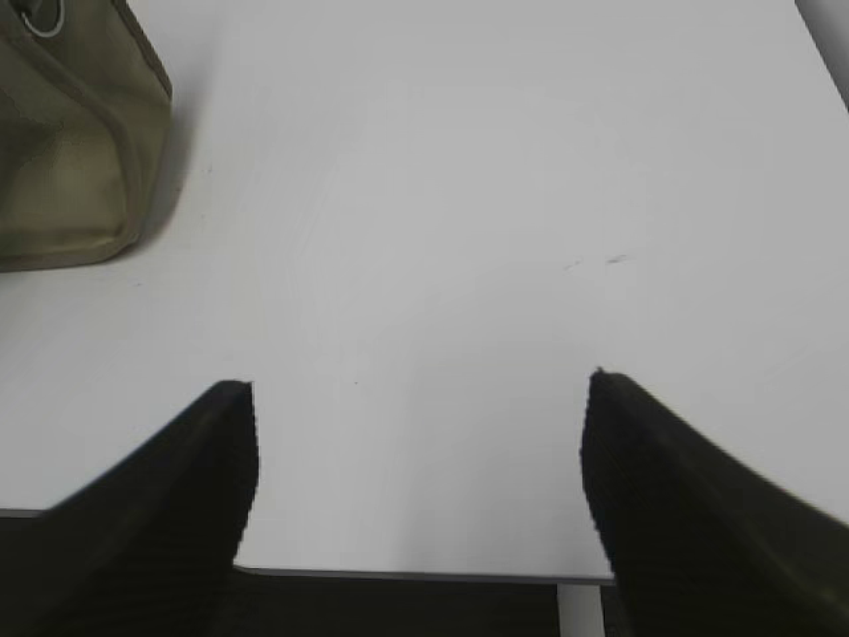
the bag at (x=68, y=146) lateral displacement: 7.8 inches to the left.
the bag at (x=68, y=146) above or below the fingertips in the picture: Above.
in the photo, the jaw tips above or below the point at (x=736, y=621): Above.
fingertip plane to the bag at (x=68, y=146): 11.3 inches.
